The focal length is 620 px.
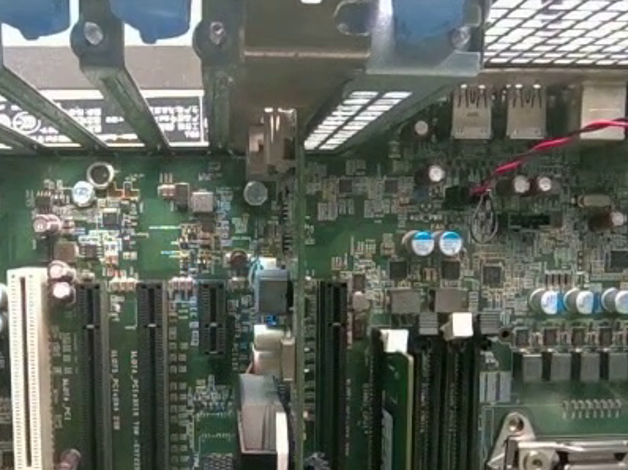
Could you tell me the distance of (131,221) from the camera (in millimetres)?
208

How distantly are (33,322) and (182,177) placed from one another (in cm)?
6.9

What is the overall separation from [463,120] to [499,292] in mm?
62

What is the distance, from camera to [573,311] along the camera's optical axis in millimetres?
230

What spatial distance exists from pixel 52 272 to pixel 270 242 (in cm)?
7.4

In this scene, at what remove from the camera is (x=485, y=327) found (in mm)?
211

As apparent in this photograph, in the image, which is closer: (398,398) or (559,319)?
(398,398)

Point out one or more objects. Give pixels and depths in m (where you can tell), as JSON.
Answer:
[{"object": "gpu", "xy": [265, 436]}, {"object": "motherboard", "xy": [161, 213], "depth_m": 0.209}]

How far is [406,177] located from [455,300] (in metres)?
0.046

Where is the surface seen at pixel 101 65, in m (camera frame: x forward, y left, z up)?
(0.104, 0.036, 0.029)

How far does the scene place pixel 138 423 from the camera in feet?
0.678

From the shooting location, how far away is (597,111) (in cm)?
20.3

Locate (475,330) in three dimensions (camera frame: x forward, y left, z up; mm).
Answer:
(210, -52, -32)

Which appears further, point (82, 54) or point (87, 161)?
point (87, 161)

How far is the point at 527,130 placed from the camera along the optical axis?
21.3 centimetres

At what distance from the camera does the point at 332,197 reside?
21.8 cm

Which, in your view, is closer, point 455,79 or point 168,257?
point 455,79

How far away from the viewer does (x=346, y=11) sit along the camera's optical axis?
0.332ft
